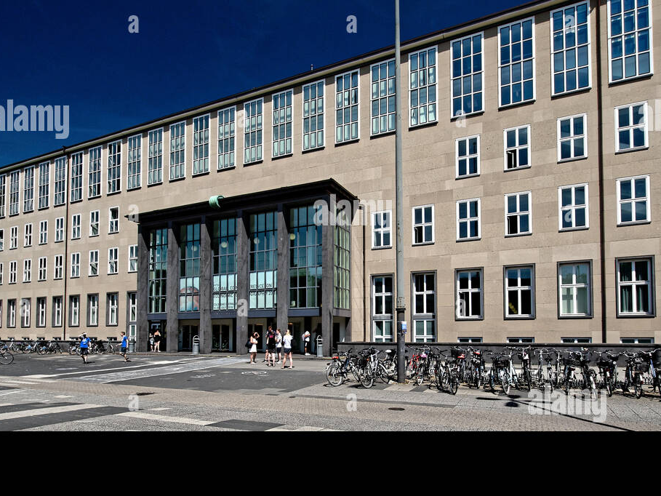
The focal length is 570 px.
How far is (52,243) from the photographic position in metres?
60.2

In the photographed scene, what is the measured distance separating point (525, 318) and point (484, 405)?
18.9 meters

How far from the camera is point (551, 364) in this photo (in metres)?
19.7

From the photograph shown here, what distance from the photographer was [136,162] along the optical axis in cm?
5403

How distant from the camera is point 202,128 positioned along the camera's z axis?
49247 mm

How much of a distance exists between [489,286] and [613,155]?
997cm

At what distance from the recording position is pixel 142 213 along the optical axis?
48.1 meters

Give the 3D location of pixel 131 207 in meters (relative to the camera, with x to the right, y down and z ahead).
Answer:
(-18.34, -3.72, 53.42)

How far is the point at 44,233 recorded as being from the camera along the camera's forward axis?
61381 mm

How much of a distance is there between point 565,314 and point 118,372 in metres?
23.4

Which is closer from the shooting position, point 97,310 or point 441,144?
point 441,144

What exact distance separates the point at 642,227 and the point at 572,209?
372 cm

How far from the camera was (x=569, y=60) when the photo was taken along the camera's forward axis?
32.5m

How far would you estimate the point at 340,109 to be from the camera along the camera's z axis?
41.1 m

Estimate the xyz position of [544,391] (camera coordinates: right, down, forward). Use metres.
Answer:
(6.48, 4.35, 17.06)

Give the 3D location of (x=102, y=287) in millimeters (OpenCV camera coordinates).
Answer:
(-21101, 3684, 53899)

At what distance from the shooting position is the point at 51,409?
1353 cm

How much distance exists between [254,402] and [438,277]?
2226 cm

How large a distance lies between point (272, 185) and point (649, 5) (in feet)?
88.6

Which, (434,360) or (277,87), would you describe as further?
(277,87)

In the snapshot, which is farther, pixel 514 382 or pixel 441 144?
pixel 441 144

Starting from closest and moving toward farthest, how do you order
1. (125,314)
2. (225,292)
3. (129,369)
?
(129,369) → (225,292) → (125,314)

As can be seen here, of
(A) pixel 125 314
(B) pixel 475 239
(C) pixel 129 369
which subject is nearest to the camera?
(C) pixel 129 369
